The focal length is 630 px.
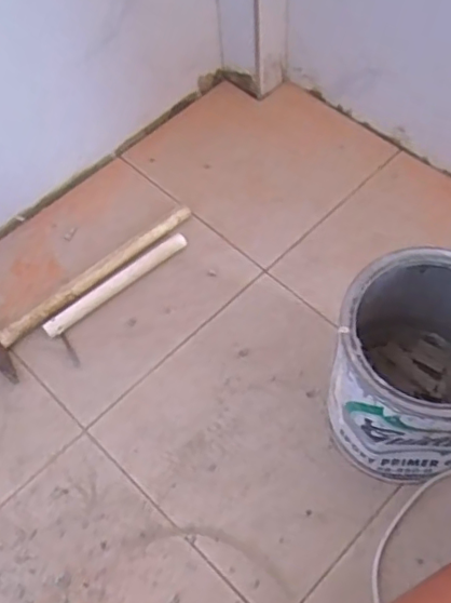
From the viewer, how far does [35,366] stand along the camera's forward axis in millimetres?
792

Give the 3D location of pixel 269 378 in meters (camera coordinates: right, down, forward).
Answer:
(0.053, 0.094, 0.760)

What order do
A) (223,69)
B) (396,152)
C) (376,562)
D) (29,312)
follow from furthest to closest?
(223,69)
(396,152)
(29,312)
(376,562)

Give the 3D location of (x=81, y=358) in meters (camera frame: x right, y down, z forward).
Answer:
(-0.182, 0.072, 0.804)

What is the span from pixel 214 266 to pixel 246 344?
13.6cm

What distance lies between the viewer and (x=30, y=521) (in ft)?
2.27

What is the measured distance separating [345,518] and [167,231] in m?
0.45

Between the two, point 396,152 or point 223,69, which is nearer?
point 396,152

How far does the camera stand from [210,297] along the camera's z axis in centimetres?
83.3

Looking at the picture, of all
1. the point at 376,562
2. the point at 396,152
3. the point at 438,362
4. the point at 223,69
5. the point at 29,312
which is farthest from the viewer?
the point at 223,69

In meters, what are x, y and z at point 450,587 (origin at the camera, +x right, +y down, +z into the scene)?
(0.129, 0.164, 0.352)

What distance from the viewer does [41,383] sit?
0.78 m

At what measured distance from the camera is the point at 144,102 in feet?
3.36

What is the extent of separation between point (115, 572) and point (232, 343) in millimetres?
291

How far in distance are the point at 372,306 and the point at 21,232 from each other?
53.7cm

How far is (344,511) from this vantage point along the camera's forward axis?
0.67m

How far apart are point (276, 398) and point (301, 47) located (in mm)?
580

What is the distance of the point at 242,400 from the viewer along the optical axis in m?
0.75

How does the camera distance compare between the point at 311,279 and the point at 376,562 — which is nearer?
the point at 376,562

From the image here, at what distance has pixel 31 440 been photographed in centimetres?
74.9

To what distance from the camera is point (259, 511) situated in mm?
673

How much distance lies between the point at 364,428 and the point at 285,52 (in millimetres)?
675
